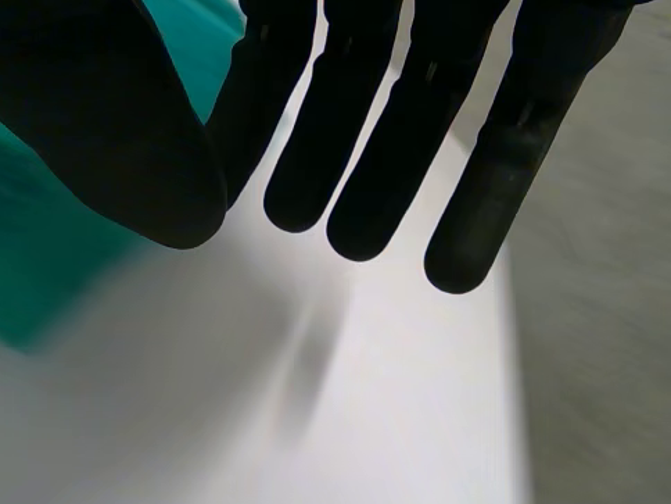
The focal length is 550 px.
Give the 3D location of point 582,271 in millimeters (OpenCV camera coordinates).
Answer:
(294, 24, 677)

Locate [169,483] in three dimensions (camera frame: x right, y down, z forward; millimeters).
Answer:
(-40, 56, 127)

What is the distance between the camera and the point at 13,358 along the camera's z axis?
116 mm

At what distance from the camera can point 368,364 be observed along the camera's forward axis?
0.219m

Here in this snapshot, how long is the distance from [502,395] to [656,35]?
440 mm

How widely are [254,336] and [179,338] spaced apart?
0.030 meters

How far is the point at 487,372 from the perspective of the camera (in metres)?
0.300

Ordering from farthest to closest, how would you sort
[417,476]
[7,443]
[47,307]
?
[417,476]
[47,307]
[7,443]

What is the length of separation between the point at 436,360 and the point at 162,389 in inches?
6.08

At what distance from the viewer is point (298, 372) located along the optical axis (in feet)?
0.609

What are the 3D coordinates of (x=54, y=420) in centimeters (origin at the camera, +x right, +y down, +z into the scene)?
(-6.3, 3.8, 11.6)

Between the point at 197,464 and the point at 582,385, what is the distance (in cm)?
72.1

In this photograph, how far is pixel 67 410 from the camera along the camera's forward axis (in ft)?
0.391

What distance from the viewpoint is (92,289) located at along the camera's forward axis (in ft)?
0.457

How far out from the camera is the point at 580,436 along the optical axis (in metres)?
0.784

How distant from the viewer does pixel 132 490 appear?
0.119 metres

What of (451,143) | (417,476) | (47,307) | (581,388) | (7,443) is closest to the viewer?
(7,443)

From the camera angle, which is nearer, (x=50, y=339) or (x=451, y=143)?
(x=50, y=339)

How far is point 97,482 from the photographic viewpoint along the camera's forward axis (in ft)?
0.376

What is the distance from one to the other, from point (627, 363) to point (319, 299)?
2.085 ft

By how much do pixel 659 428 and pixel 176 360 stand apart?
0.791 m

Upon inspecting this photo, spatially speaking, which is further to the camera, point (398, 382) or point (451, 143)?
point (451, 143)

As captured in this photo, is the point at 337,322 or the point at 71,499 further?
the point at 337,322
